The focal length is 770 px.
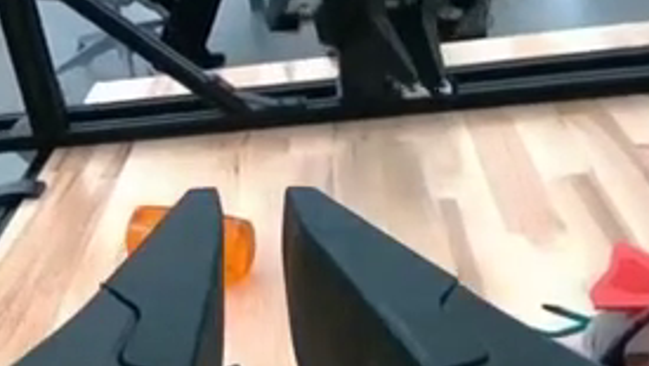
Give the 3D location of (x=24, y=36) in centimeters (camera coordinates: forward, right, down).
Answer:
(77.2, -32.2, -15.6)

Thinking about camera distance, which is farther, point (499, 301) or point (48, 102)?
point (48, 102)

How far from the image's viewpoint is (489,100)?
826 millimetres

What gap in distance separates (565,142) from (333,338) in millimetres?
699

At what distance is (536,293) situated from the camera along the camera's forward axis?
0.578 m

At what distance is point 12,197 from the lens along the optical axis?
754 mm

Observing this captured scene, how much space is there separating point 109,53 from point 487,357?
321.8 centimetres

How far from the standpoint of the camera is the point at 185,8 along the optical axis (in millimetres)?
2559

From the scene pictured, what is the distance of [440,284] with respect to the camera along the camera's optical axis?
80 mm

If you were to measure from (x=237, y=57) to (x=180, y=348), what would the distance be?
2844mm

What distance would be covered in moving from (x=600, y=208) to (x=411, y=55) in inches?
7.73

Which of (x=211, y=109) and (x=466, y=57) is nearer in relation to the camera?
(x=211, y=109)

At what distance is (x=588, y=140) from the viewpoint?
749 mm

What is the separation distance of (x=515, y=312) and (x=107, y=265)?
12.58 inches

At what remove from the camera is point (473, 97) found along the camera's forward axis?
82.6 cm

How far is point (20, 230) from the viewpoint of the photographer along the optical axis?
2.299ft

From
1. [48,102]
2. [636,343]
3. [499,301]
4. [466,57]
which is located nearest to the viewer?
[636,343]

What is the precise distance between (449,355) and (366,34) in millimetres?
532

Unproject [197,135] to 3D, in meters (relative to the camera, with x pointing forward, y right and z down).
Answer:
(0.837, -0.142, -0.052)

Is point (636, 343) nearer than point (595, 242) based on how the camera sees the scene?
Yes

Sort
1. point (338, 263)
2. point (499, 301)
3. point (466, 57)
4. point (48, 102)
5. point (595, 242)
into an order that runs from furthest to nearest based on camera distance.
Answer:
point (466, 57) > point (48, 102) > point (595, 242) > point (499, 301) > point (338, 263)

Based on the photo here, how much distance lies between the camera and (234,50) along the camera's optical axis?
2.895 m

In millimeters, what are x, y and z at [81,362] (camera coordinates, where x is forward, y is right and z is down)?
(59, -19, 14)
